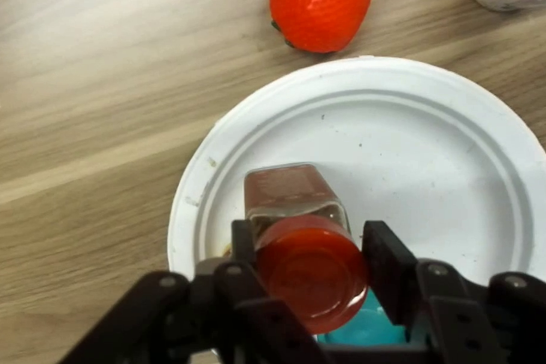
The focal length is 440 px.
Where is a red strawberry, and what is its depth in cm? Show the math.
Position in the image: (320, 9)
Edges: (270, 11), (367, 11)
Size in pixels = 367 - 270 = 97 px
Actual size ≈ 4.4 cm
Depth = focal length · actual size / size in pixels = 440 · 4.4 / 97 = 20.0 cm
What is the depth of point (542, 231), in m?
0.237
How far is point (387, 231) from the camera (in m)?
0.153
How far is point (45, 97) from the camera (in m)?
0.253
